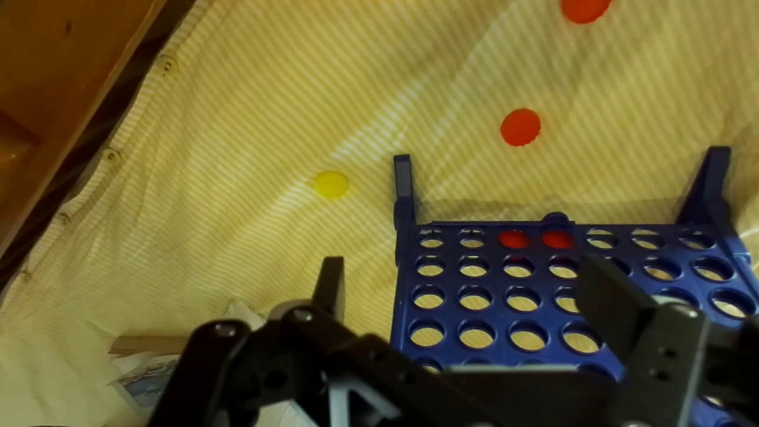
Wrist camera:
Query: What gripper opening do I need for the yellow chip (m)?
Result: 0.033 metres
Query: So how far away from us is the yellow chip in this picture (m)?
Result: 0.410 metres
